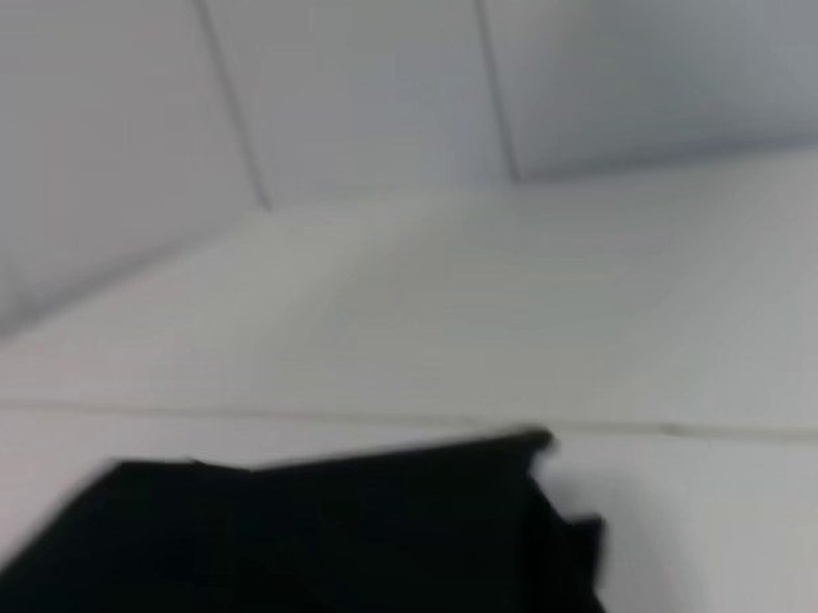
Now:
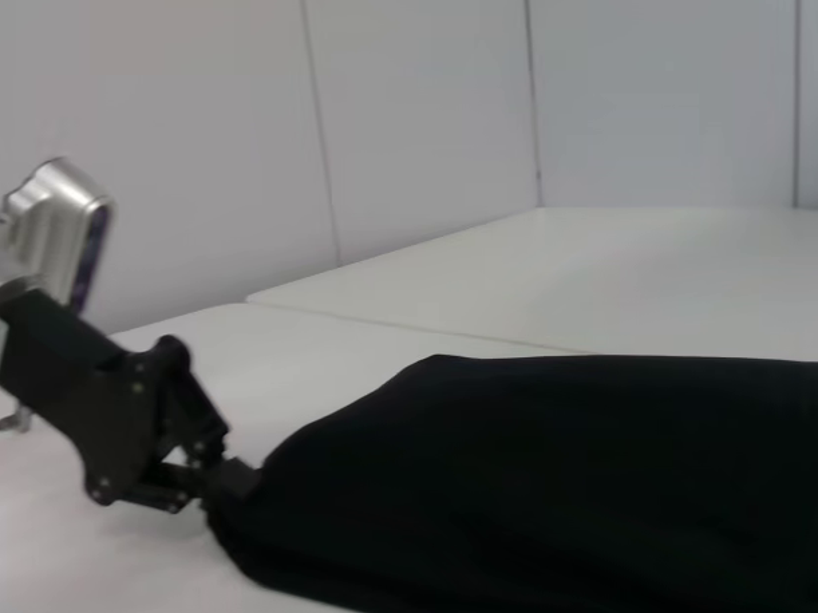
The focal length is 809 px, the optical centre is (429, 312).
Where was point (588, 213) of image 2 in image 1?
[314, 205]
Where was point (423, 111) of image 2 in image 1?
[97, 115]
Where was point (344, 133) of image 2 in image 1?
out of view
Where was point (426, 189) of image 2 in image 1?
[119, 204]
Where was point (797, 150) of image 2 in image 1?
[505, 120]
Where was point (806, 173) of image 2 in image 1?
[517, 142]
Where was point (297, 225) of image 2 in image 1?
out of view
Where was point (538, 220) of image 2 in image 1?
[261, 220]
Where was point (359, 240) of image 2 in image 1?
[41, 278]
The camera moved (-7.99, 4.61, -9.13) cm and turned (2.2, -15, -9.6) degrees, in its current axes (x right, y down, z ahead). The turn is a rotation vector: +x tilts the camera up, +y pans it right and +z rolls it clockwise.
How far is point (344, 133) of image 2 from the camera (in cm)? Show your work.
Same point in image 1: out of view, so can't triangulate
Estimated depth ≈ 106.5 cm
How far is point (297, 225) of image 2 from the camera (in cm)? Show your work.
Same point in image 1: out of view, so can't triangulate
Estimated depth ≈ 104.0 cm
